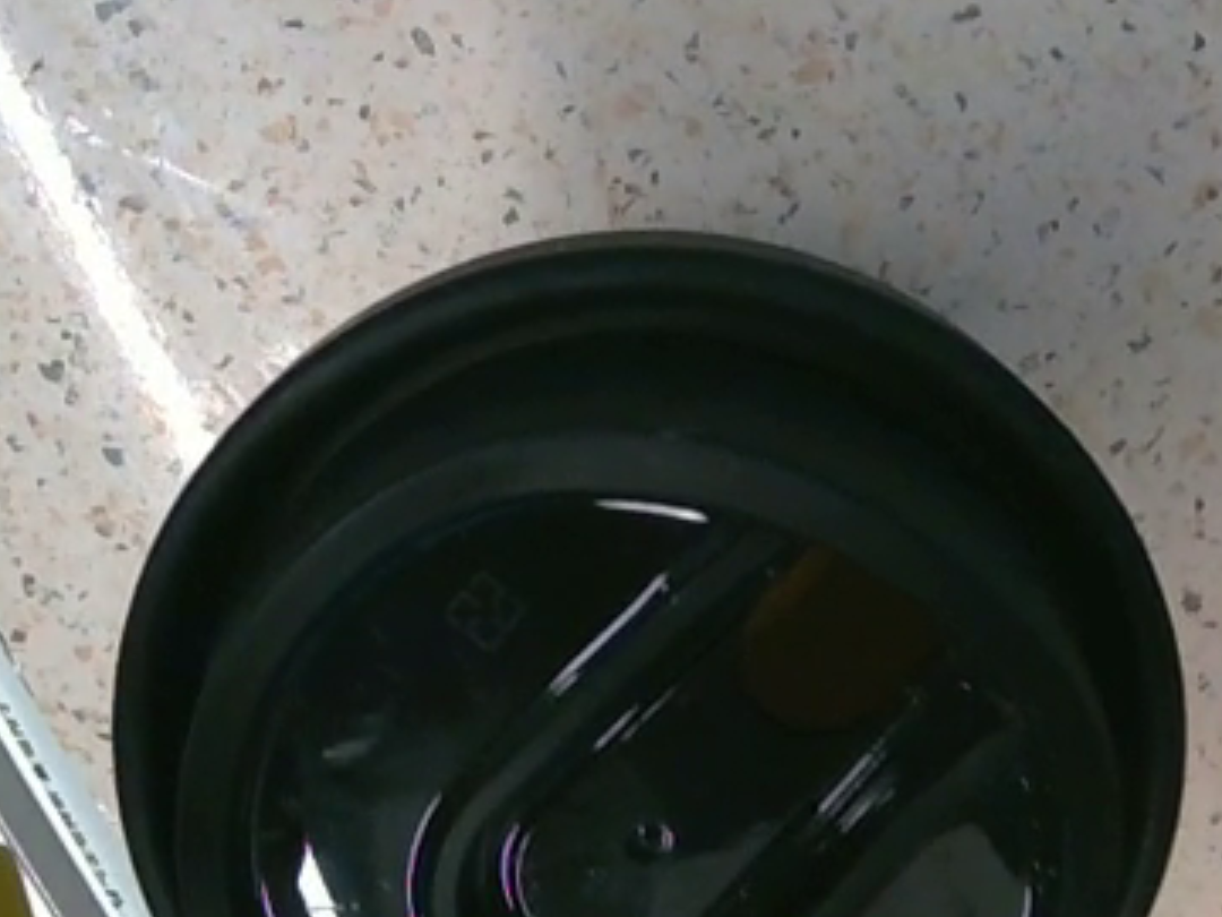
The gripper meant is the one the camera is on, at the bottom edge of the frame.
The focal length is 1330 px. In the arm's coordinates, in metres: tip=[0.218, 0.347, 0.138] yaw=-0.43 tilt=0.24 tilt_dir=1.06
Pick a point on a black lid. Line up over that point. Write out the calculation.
Black lid: at (653, 701)
Spot straight below the gripper: (670, 842)
Error right in the image: about -0.001 m
Error up in the image: about 0.012 m
Image right, in the arm's axes = (cos(yaw), sin(yaw)) = (cos(-0.43), sin(-0.43)) = (0.909, -0.417)
Image up, in the arm's axes = (-sin(yaw), cos(yaw)) = (0.417, 0.909)
Move = error right * image right + error up * image up = -0.001 * (0.909, -0.417) + 0.012 * (0.417, 0.909) = (0.004, 0.011) m
New position = tip + move = (0.218, 0.347) + (0.004, 0.011) = (0.222, 0.358) m
Distance to move = sqrt(0.004^2 + 0.011^2) = 0.012 m
Lined up to begin with (within 0.02 m)? 0.012 < 0.02, so yes
